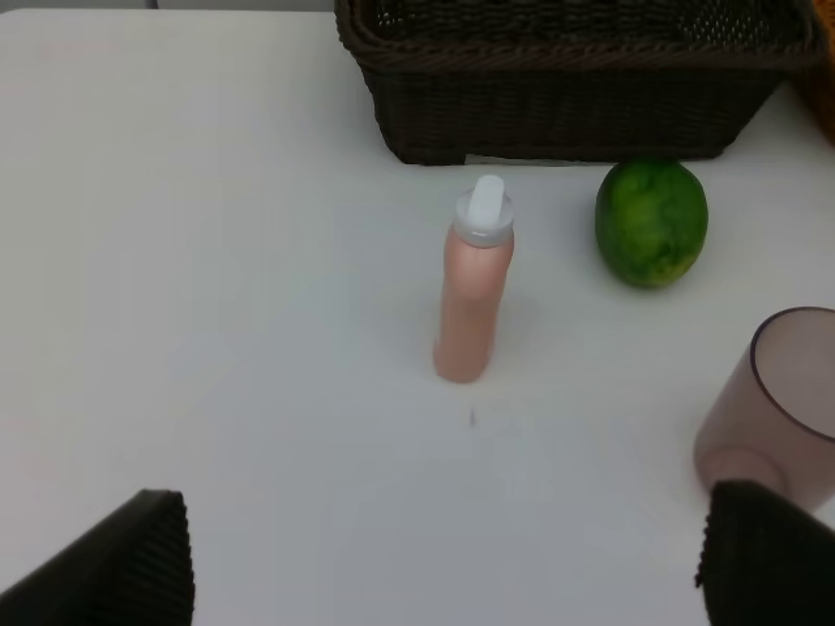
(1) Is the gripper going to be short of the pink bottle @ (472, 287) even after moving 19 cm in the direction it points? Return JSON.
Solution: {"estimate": true}
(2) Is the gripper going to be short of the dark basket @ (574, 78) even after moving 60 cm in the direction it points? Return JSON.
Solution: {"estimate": false}
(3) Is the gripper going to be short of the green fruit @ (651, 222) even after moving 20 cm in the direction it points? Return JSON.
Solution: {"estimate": true}
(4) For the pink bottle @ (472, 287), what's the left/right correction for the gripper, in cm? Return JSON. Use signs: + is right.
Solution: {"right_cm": 2.0}
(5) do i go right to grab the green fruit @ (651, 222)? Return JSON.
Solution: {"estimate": true}
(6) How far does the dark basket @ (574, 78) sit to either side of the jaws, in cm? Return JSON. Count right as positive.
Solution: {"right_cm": 8.8}
